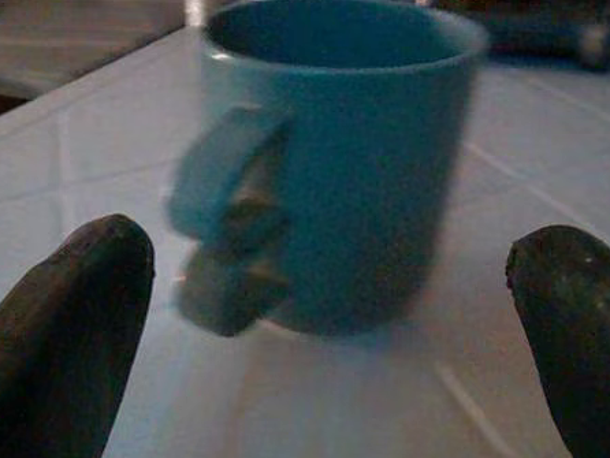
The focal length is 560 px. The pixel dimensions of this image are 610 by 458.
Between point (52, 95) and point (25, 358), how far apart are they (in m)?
0.358

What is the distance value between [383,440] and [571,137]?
228mm

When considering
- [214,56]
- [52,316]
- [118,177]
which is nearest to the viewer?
[52,316]

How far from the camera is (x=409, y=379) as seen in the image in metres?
0.158

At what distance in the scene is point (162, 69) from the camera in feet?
1.350

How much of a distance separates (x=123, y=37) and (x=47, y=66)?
8.9cm

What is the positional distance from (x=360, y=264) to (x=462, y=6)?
17.29 inches

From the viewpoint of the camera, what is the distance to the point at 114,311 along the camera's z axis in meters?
0.081

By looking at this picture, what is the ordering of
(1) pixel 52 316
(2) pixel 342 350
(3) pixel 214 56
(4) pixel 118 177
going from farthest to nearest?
(4) pixel 118 177, (2) pixel 342 350, (3) pixel 214 56, (1) pixel 52 316

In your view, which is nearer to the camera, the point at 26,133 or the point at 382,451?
the point at 382,451

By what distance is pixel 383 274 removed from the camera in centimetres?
15.9

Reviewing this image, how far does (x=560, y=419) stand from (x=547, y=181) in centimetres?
19.8

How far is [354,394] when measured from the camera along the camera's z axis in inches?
6.09

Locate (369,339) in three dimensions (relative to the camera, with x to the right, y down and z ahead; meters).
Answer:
(0.020, 0.034, 0.172)

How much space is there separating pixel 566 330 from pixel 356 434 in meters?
0.077

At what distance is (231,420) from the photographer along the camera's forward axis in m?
0.147

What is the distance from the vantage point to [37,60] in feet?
1.474

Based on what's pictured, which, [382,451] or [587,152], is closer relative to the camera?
[382,451]

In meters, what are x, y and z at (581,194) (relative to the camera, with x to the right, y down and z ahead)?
(0.124, -0.015, 0.250)

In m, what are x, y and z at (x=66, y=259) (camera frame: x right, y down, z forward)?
(-0.034, 0.004, 0.077)

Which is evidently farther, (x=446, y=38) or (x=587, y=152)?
(x=587, y=152)

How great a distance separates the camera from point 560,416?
0.086m

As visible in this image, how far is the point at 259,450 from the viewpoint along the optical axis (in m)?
0.139
